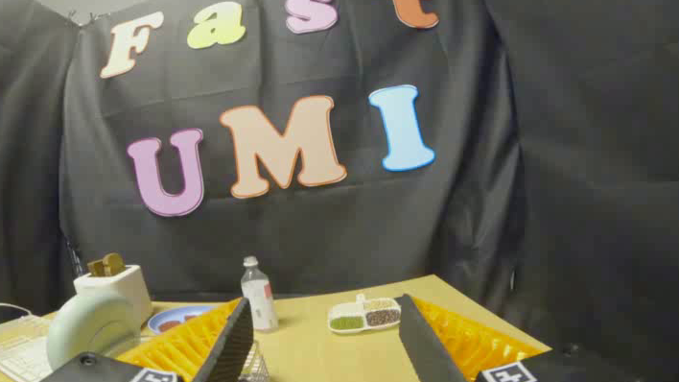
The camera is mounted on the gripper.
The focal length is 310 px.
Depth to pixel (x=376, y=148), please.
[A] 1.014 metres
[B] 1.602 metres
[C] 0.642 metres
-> [A]
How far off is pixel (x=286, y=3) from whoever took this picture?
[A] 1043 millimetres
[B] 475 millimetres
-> [A]
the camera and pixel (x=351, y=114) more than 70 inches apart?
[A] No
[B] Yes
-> [A]
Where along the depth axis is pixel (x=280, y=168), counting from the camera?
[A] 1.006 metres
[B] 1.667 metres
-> [A]
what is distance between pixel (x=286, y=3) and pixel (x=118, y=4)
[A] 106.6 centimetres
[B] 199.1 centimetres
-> [A]
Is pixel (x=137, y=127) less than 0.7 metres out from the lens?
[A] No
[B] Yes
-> [A]
